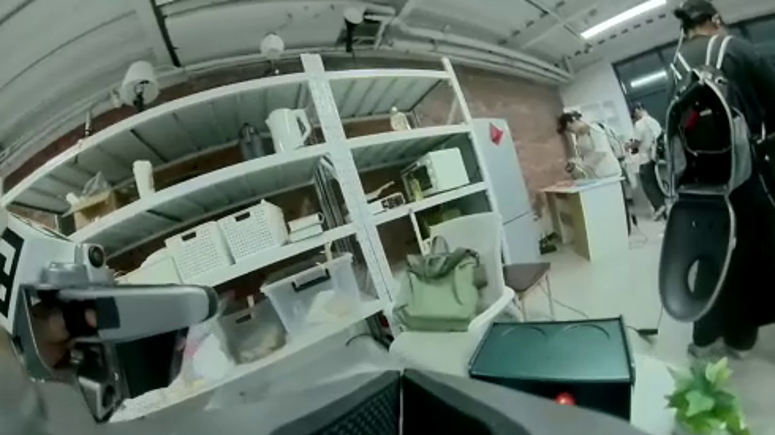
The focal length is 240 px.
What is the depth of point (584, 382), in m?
0.243
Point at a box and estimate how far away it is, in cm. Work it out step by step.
Pixel: (321, 295)
Opposite edges: (274, 307), (357, 280)
Size in the image = sqrt((357 - 274)^2 + (307 - 280)^2) = 87 px
Actual size: about 39.2 cm
Depth = focal length * actual size / size in the image = 240 * 39.2 / 87 = 108.1 cm
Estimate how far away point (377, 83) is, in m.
1.314
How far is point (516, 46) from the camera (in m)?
2.415
